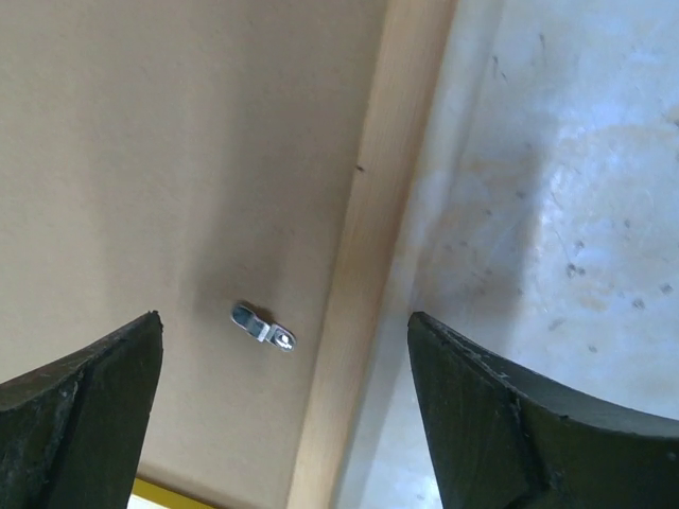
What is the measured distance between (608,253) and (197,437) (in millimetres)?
163

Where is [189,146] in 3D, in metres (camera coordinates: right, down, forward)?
(-0.048, -0.035, 0.143)

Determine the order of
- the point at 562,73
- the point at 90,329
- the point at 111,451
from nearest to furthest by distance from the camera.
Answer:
the point at 111,451, the point at 562,73, the point at 90,329

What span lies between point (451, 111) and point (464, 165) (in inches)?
0.62

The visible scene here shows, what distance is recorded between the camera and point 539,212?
13.6cm

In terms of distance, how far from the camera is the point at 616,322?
142 millimetres

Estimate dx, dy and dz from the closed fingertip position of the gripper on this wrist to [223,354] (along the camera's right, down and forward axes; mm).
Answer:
(-26, 16, 21)

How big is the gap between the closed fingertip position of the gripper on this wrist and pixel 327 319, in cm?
1.6

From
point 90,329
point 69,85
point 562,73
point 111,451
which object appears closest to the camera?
point 111,451

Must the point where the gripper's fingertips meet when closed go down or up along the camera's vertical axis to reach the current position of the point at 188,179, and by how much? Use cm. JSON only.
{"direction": "up", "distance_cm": 4.6}

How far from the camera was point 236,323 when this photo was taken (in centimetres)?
16.3

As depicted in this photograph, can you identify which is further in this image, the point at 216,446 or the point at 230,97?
the point at 216,446

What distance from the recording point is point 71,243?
16.4cm

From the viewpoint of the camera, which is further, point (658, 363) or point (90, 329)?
point (90, 329)

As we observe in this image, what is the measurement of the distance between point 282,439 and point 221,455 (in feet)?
0.10

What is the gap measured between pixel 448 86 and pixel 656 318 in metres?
0.09

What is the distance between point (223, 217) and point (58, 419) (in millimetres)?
85

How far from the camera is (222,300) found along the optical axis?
161 millimetres

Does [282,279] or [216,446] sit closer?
[282,279]

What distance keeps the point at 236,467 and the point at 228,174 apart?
0.402 ft

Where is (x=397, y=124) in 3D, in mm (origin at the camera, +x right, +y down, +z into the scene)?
(16, -37, 134)

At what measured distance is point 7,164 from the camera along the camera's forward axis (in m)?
0.16

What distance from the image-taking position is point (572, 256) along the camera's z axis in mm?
138

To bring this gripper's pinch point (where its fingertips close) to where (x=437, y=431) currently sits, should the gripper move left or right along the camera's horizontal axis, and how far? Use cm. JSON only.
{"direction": "right", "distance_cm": 4.3}

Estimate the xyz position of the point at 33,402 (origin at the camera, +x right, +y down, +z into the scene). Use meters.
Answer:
(-0.052, 0.025, 0.072)

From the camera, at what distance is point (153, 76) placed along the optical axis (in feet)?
0.45

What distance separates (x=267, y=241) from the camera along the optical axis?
150 millimetres
